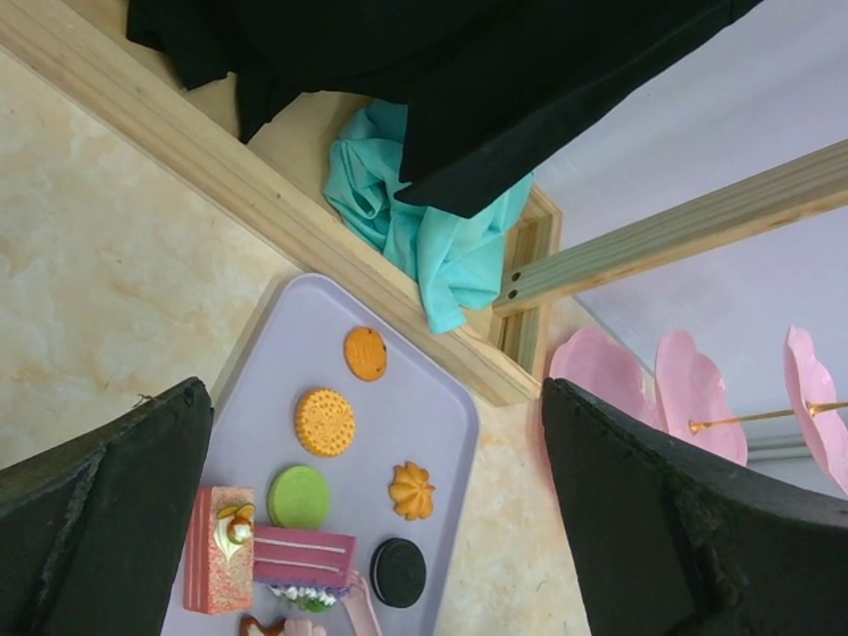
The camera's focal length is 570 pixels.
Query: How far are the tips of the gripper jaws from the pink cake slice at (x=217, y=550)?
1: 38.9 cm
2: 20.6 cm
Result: 2
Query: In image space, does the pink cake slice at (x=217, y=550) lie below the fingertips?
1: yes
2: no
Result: 1
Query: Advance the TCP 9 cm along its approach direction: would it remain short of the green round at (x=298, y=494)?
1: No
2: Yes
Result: 1
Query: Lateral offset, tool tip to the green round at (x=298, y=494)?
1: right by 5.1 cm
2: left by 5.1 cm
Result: 2
